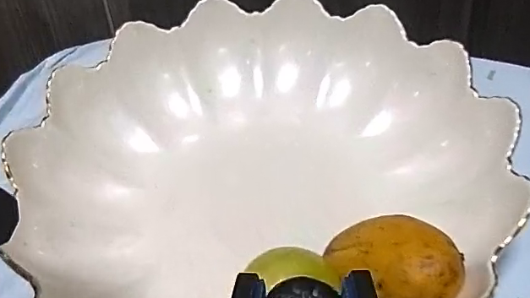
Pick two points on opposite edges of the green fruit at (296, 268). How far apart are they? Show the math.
Physical size: about 3.8 cm
Edges: (245, 269), (331, 268)
Size in the image = sqrt((331 - 245)^2 + (269 - 268)^2) = 86 px
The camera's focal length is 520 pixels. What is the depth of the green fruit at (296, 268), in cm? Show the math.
Distance from the camera = focal length * physical size / size in the image = 520 * 3.8 / 86 = 23.0 cm
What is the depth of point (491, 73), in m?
0.395
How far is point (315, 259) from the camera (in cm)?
22.6
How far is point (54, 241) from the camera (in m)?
0.253
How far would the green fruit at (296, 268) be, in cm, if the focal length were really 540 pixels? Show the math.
Distance from the camera = focal length * physical size / size in the image = 540 * 3.8 / 86 = 23.9 cm
